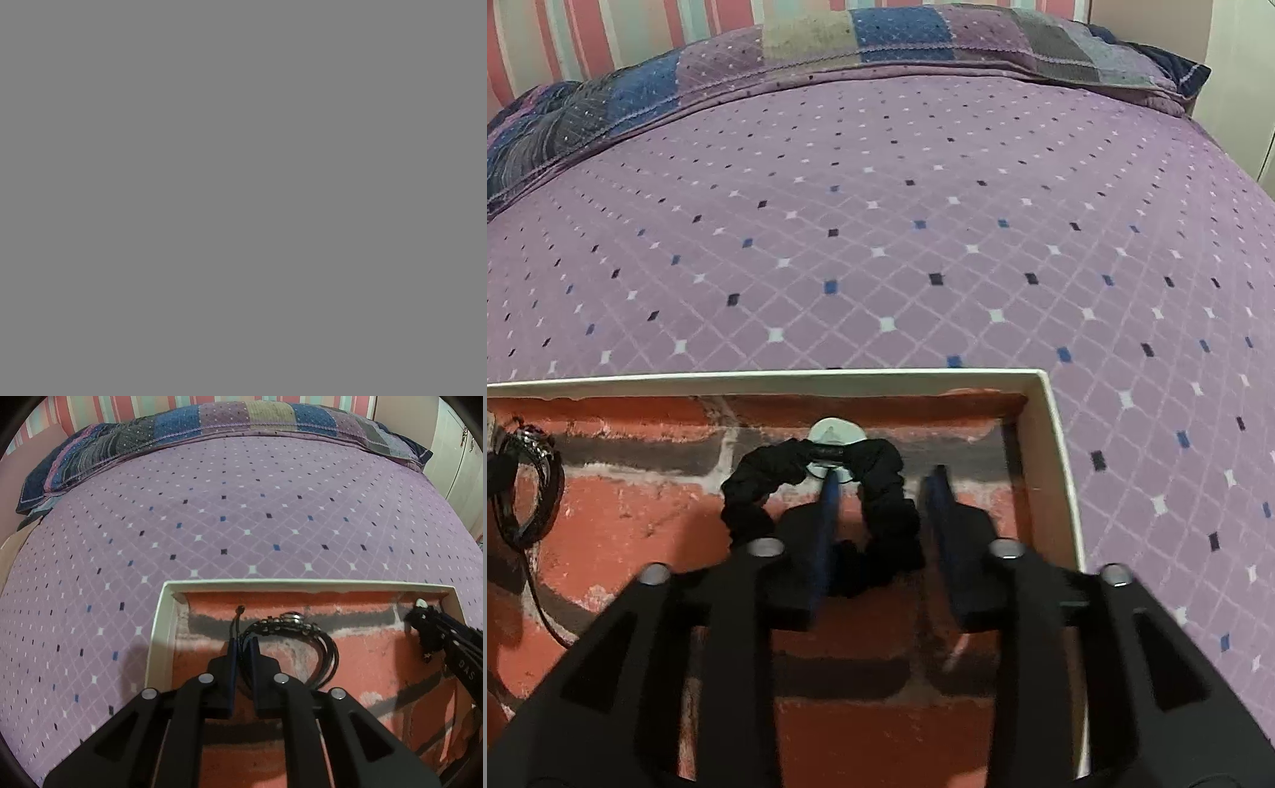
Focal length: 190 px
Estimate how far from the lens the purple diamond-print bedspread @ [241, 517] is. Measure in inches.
roughly 8 inches
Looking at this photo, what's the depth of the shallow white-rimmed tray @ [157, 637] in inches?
roughly 4 inches
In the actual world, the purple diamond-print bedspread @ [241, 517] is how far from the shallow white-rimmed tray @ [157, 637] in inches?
roughly 6 inches
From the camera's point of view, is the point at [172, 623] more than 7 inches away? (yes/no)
no
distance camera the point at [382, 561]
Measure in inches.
roughly 7 inches
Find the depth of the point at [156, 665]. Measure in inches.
roughly 4 inches
